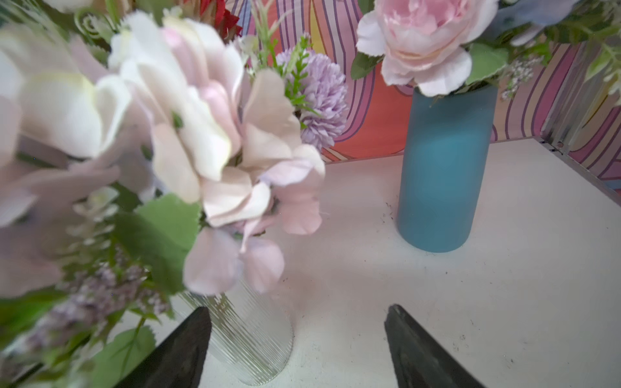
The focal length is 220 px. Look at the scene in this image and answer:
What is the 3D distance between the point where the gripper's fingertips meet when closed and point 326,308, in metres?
0.24

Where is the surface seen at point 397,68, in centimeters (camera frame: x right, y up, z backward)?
(5.9, 6.9, -12.8)

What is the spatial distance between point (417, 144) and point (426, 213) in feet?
0.30

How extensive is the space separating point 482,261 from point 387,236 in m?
0.12

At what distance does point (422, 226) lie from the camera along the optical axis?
0.30m

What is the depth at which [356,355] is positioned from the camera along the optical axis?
25.8cm

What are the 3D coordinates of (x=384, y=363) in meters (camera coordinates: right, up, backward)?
(0.099, -0.181, -0.246)

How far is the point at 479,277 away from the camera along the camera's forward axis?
0.28 meters

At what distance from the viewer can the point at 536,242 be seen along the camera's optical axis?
0.30m

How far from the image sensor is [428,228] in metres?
0.30

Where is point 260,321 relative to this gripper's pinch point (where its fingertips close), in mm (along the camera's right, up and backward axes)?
(-39, -80, -143)

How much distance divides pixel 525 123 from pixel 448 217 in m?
0.38

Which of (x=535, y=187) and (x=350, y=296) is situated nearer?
(x=350, y=296)

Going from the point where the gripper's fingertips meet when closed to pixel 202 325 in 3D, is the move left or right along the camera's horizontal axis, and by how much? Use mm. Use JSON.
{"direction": "left", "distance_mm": 35}

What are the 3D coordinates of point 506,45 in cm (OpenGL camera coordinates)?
(11.9, 7.9, -12.3)

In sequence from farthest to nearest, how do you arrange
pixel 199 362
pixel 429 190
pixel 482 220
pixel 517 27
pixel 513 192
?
pixel 513 192 → pixel 482 220 → pixel 429 190 → pixel 517 27 → pixel 199 362

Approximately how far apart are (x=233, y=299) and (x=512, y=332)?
0.988 ft

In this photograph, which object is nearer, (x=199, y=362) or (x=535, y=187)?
(x=199, y=362)

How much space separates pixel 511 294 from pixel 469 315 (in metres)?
0.06

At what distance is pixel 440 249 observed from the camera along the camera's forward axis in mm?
309

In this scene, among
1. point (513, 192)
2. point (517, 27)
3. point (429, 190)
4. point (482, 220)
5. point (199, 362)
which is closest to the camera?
point (199, 362)

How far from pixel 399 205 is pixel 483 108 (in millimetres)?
164

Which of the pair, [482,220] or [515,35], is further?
[482,220]

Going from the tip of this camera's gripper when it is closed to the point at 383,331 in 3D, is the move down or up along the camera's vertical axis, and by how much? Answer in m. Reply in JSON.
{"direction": "down", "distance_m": 0.110}

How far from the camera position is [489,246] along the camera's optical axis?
30.8cm

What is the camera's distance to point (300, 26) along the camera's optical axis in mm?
433

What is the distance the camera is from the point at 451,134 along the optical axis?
218 millimetres
